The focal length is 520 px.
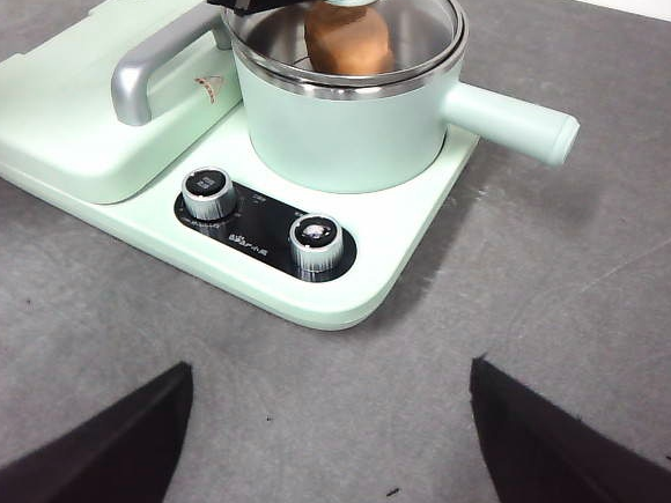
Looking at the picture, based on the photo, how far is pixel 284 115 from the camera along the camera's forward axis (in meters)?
0.330

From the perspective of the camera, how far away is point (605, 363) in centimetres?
34.8

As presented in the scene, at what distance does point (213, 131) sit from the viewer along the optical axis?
16.11 inches

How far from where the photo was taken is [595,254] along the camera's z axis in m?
0.404

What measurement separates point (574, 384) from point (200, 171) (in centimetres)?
28.2

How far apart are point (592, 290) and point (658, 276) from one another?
2.13 inches

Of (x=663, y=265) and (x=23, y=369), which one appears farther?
(x=663, y=265)

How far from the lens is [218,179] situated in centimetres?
34.8

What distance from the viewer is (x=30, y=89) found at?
387 millimetres

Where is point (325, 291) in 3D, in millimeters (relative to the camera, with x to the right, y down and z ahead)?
(-6, 25, 317)

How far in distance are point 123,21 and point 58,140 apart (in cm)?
15.6

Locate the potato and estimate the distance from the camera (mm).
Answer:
[349,36], 344 mm

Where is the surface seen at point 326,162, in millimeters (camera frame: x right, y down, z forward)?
(-6, -60, 348)

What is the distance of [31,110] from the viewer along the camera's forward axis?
372 mm

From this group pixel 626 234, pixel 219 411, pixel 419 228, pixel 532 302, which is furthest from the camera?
pixel 626 234

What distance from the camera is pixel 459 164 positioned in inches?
15.41

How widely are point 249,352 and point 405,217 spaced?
14.0 cm

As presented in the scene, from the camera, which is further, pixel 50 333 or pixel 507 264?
pixel 507 264
